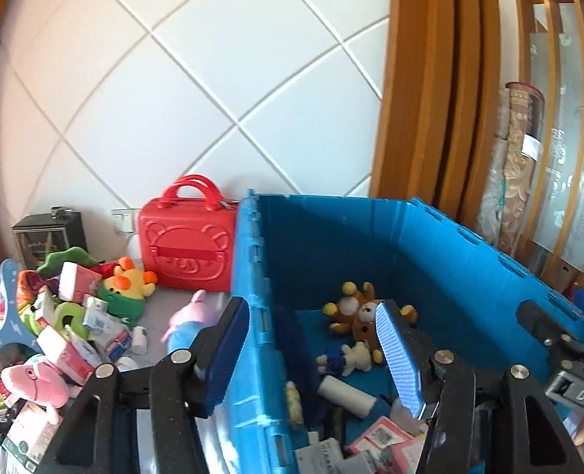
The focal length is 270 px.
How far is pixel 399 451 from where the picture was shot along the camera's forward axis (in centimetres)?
25.1

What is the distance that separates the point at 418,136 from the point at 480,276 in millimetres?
536

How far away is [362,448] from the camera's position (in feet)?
0.976

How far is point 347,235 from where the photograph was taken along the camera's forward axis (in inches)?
24.15

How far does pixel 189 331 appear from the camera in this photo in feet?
1.495

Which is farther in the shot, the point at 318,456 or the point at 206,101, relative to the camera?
the point at 206,101

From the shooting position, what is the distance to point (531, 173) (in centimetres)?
82.0

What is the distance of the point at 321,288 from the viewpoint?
646mm

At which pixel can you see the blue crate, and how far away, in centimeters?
(466,253), 41.8 centimeters

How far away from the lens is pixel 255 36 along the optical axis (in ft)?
2.074

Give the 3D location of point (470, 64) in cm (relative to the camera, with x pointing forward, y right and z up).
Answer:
(63.7, 59.0, 58.8)

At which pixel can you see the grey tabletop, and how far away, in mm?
(164, 310), 615 mm

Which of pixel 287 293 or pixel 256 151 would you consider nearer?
pixel 287 293

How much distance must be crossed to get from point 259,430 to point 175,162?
76.8 cm

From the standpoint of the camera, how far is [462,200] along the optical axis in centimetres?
88.3

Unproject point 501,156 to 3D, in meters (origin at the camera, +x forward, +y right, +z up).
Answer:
(0.847, 0.859, 0.334)

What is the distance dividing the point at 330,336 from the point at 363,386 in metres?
0.144

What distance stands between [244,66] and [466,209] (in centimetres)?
91.2
